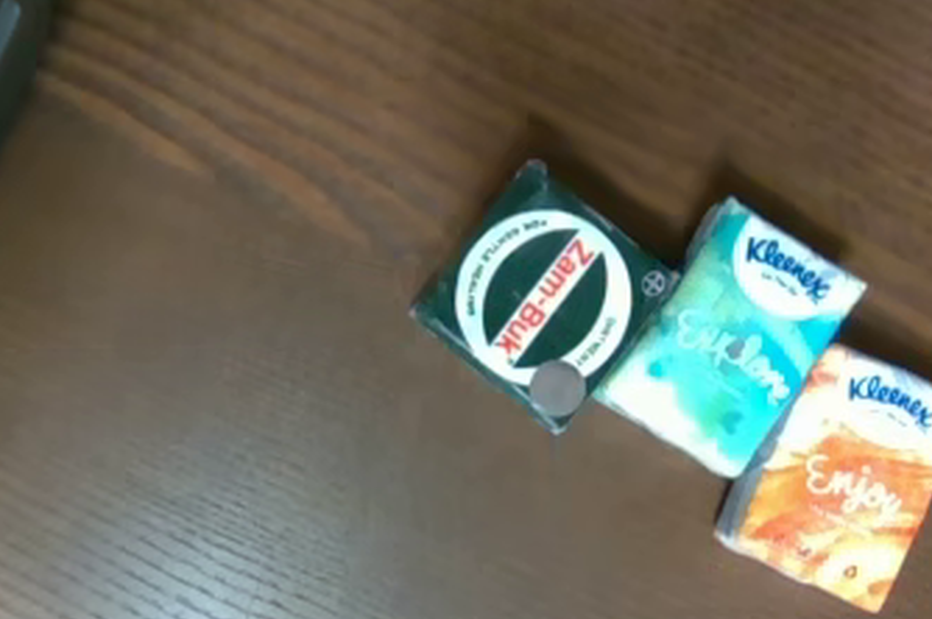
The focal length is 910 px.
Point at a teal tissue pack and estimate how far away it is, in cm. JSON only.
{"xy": [707, 380], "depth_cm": 28.0}
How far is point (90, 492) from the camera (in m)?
0.32
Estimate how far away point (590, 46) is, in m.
0.30
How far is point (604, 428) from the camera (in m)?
0.31
